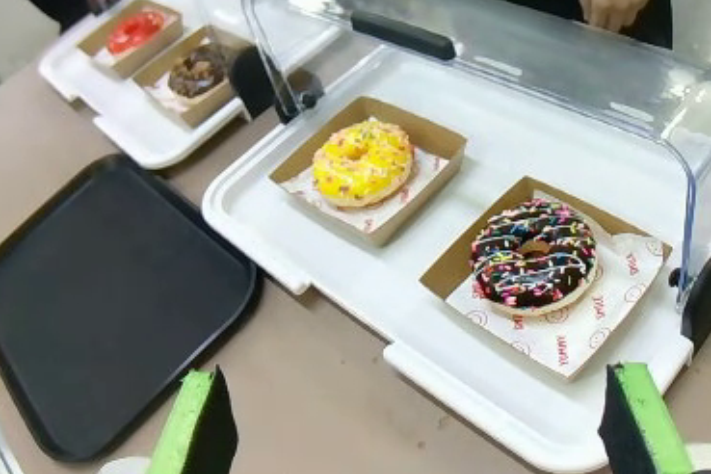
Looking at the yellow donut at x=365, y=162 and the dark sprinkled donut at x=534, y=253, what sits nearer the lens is the dark sprinkled donut.
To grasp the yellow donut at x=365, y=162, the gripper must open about 9.0cm.
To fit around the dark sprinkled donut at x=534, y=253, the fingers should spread 9.0cm.
